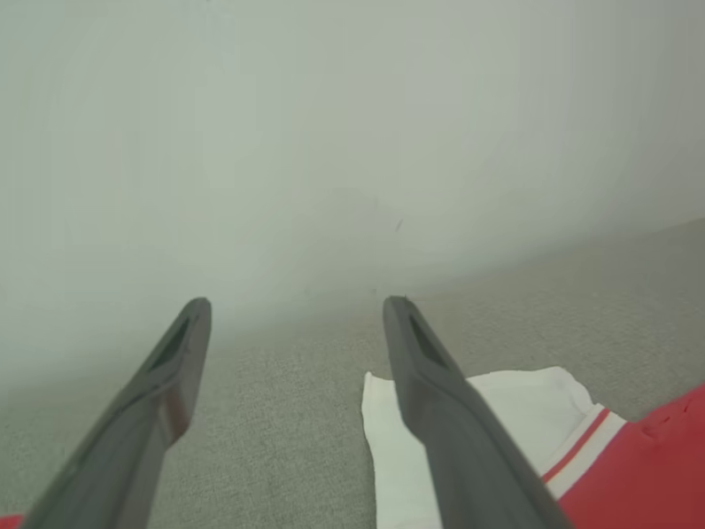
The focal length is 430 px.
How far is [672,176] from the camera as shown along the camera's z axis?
2.390ft

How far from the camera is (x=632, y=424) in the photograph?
287 millimetres

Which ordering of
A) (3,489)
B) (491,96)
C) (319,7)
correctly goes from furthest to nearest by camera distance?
(491,96) → (319,7) → (3,489)

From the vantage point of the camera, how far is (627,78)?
59.6 cm

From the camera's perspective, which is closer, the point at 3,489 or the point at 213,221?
the point at 3,489

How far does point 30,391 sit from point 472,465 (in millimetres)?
510

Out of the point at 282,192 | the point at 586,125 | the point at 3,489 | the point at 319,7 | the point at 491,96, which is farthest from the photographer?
the point at 586,125

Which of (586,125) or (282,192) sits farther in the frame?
(586,125)

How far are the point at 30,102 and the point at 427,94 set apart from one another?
0.370 metres

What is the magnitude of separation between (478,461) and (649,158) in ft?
2.457

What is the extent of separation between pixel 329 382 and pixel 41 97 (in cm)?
32.0

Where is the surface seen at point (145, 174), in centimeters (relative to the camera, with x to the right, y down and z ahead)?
(-18.9, -8.3, 38.1)

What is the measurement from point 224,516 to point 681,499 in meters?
0.249

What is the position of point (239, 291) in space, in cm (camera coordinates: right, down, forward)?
(-12.8, 3.1, 47.9)

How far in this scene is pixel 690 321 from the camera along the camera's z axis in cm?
39.4

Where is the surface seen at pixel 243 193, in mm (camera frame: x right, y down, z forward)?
(-110, -71, 432)

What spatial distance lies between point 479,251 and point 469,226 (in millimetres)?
47

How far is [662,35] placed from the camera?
590 mm

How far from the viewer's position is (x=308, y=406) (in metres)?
0.295

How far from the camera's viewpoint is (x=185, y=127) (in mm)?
381

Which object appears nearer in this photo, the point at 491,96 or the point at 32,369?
the point at 32,369

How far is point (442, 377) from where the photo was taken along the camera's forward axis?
0.096 m

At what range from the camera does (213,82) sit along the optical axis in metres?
0.377
